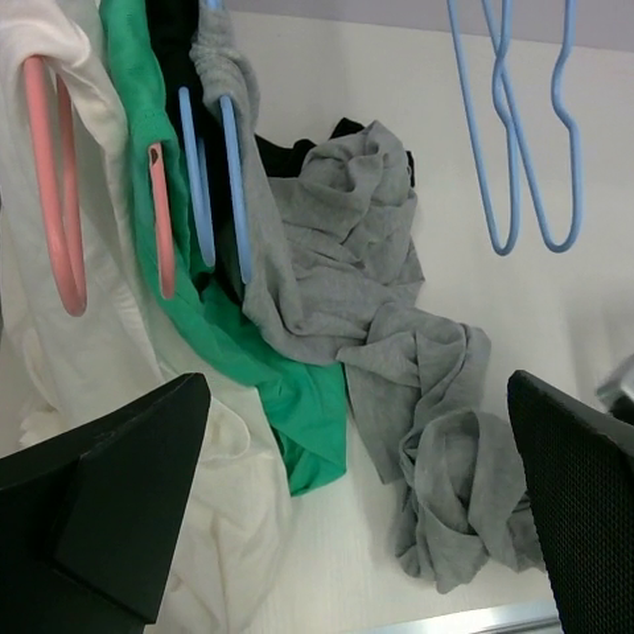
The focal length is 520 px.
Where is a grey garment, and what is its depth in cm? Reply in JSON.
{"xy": [420, 363], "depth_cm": 46.3}
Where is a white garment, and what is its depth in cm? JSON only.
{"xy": [93, 362], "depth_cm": 26.9}
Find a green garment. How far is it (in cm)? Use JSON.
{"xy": [304, 396], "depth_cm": 42.6}
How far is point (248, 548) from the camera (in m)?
0.396
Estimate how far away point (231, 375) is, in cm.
36.6
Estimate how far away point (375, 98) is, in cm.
64.4
